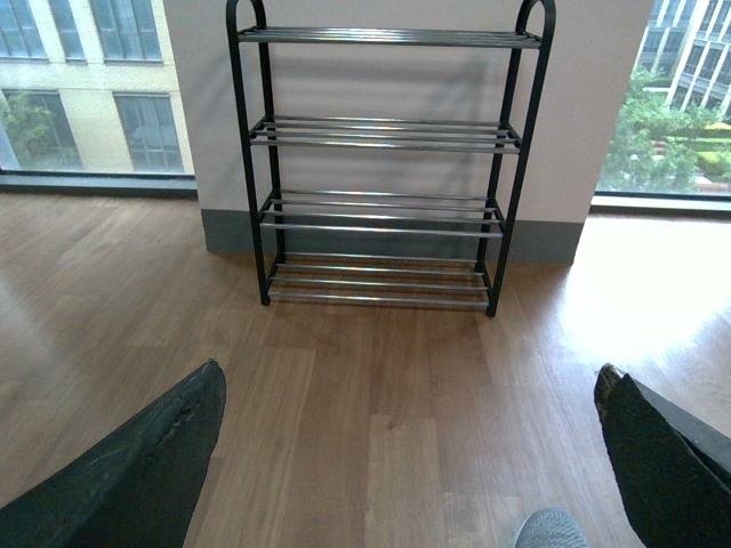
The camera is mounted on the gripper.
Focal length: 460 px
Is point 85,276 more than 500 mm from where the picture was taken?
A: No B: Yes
B
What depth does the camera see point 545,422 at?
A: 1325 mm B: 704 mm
B
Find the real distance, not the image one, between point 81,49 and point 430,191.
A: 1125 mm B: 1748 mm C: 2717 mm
A
